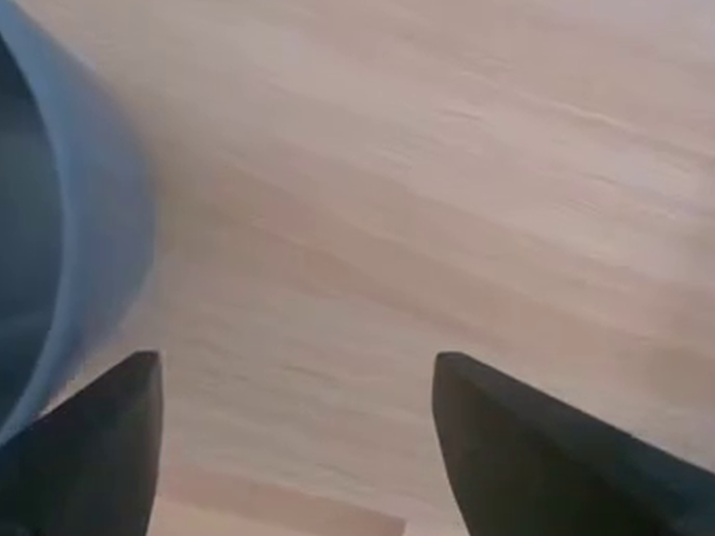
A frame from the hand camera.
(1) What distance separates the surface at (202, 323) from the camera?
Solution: 15.8 centimeters.
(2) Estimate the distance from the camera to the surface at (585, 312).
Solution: 17.2 centimeters.
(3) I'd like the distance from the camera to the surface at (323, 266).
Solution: 16.1 centimeters.
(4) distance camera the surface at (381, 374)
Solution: 16.6 centimeters.
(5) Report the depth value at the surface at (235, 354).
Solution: 16.0 centimeters.
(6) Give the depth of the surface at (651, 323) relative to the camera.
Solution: 17.5 centimeters.
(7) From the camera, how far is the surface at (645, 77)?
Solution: 16.8 centimeters.
